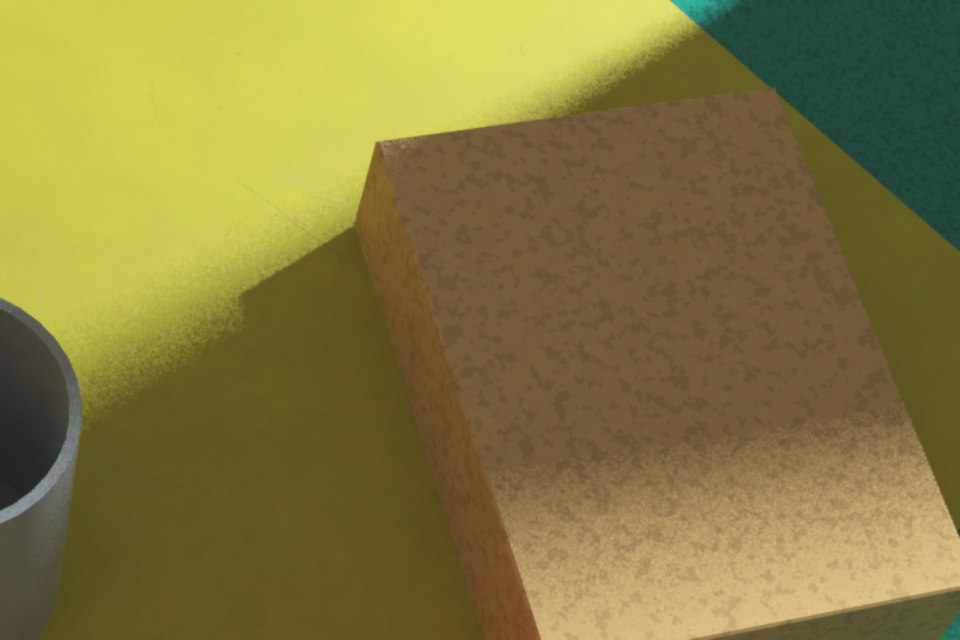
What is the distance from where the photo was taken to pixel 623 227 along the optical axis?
0.834 m

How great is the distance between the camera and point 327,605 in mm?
803

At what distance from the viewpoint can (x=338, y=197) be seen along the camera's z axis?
87.7 centimetres

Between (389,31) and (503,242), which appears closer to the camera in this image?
(503,242)

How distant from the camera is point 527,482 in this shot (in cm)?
78.3

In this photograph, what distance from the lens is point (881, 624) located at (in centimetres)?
79.7

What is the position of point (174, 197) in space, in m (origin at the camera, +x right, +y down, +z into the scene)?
(-0.093, -0.037, 0.866)

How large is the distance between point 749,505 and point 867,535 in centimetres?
3.4

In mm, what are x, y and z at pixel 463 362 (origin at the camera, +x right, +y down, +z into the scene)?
(-5, 12, 799)

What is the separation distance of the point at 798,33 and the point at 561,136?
5.27 inches

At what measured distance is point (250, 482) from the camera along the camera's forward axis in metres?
0.819

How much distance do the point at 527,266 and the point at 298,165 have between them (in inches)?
3.82

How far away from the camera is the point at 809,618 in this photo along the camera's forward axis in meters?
0.777

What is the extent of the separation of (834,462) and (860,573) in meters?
0.035

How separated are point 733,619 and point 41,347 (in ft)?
0.654

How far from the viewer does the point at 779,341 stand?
0.823 metres

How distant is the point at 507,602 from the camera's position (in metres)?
0.779

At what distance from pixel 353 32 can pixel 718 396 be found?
18.7cm

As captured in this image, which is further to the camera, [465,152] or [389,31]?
[389,31]

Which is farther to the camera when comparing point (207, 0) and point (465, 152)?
point (207, 0)

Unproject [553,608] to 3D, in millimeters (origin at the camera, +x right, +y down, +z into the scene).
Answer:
(20, 77, 764)
